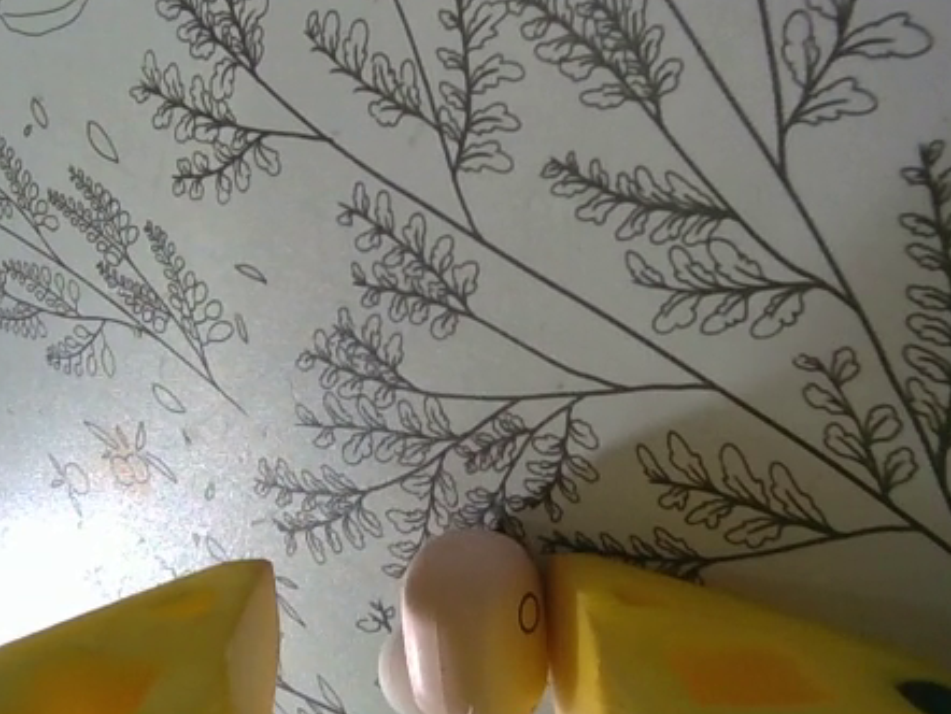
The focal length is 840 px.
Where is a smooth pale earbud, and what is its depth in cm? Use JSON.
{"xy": [474, 641], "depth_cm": 8.7}
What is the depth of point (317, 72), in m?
0.093
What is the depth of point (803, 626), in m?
0.072
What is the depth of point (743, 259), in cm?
7.4
